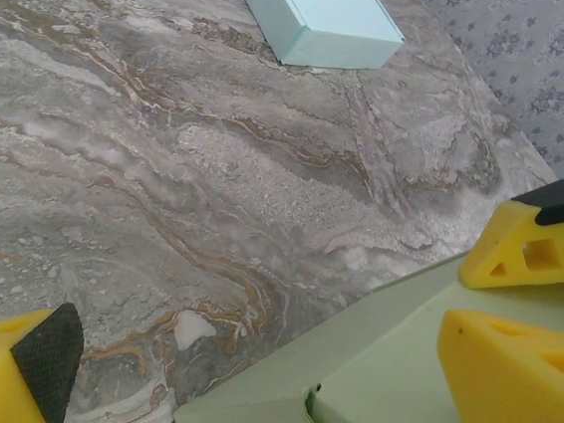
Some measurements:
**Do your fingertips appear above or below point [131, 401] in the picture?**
The fingertips appear above point [131, 401] in the picture.

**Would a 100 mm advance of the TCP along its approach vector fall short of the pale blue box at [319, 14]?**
Yes.

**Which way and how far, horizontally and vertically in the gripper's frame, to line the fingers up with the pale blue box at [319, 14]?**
You'd move 56 mm right and 59 mm up.

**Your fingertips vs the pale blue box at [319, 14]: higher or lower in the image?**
In the image, the fingertips appear lower than the pale blue box at [319, 14].

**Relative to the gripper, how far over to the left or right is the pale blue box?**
Probably 56 mm right.

